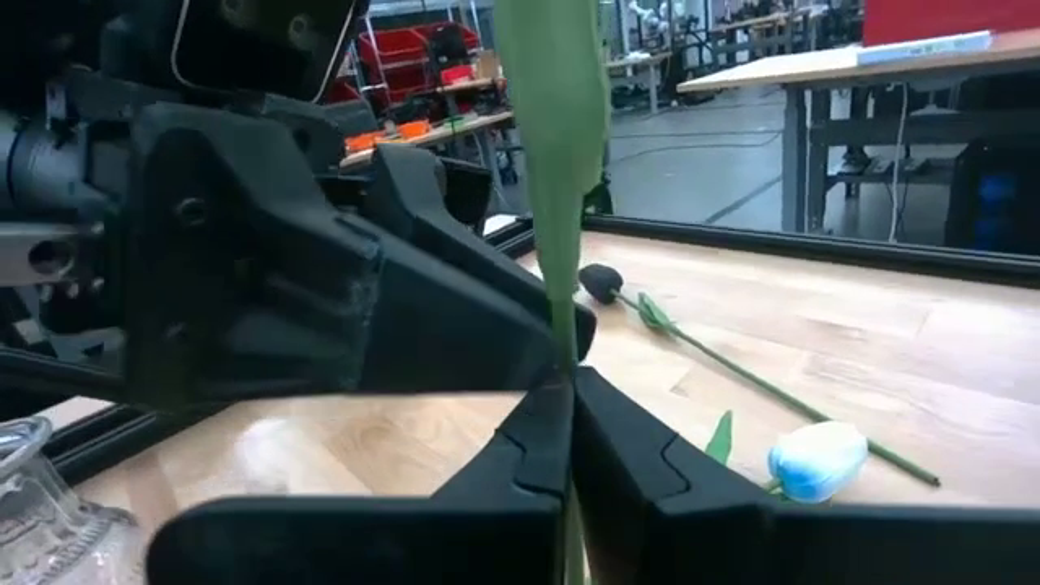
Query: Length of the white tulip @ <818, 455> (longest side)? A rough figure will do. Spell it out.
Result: two inches
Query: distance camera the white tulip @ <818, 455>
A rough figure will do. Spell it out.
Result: ten inches
